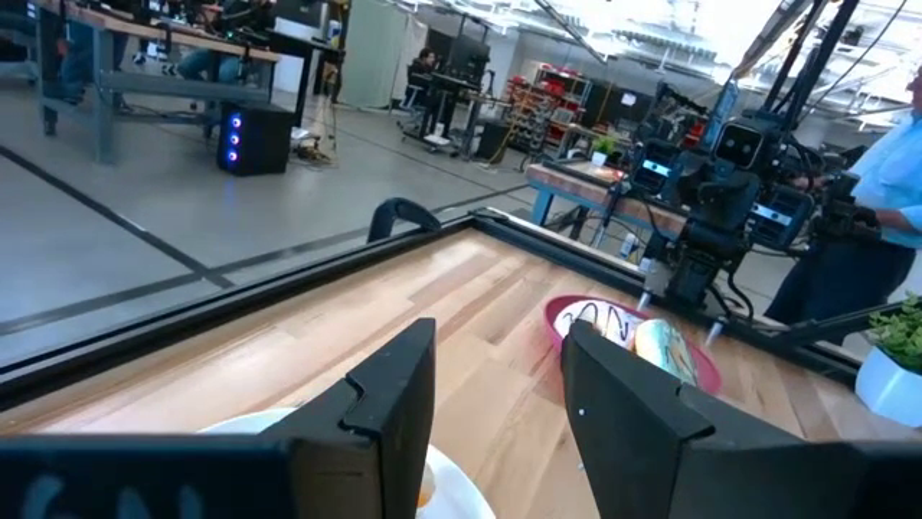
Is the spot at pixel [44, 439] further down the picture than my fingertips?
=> Yes.
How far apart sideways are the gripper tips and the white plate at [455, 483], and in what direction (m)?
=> I'd say 0.016 meters to the left.
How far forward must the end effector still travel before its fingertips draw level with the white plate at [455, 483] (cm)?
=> That'd be 12.4 centimeters.
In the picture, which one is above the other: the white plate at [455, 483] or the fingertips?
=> The fingertips appear above the white plate at [455, 483] in the picture.
